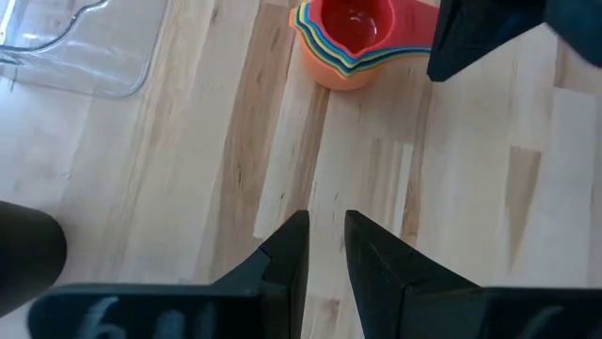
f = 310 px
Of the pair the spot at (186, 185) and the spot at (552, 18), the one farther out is the spot at (186, 185).
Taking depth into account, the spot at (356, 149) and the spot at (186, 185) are 6.4 inches apart.
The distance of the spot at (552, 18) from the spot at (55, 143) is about 14.4 inches.
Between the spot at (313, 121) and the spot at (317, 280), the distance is 5.8 inches.
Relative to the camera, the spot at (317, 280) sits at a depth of 10.7 inches.
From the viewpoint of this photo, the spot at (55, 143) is 11.1 inches away.
